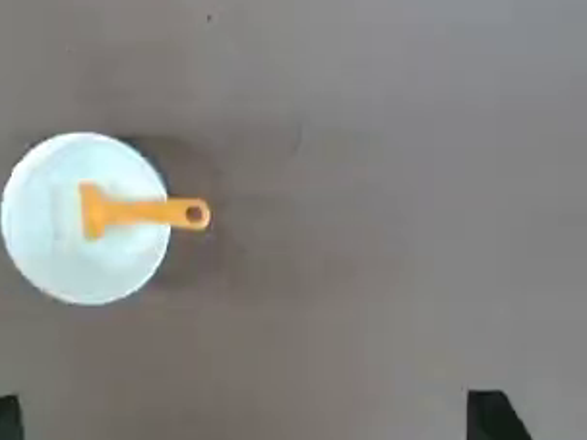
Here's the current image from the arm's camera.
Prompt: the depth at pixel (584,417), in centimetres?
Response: Maybe 57.6 centimetres.

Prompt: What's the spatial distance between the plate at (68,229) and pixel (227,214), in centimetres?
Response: About 11.7 centimetres apart.

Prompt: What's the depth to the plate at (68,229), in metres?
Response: 0.556 metres.

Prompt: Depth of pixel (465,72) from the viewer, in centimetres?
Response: Approximately 52.4 centimetres.

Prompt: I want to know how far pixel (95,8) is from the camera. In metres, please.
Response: Close to 0.529 metres.

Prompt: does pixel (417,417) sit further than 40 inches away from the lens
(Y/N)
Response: N

